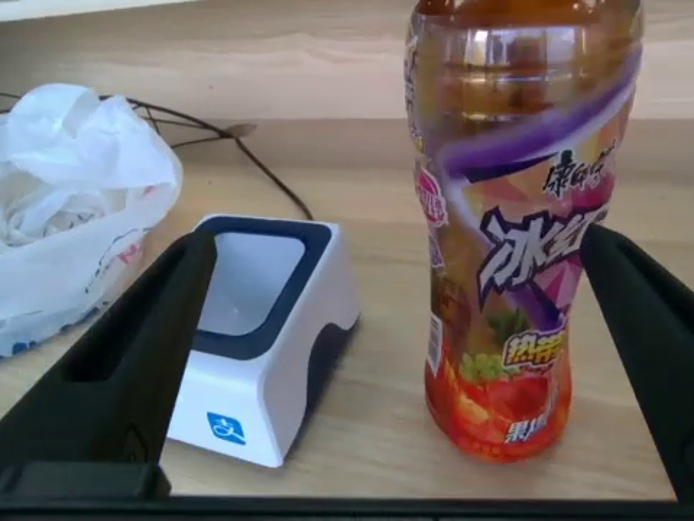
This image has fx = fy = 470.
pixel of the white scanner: (x=260, y=333)
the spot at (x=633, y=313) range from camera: 9.6 centimetres.
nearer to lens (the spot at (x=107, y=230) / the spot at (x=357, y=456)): The spot at (x=357, y=456).
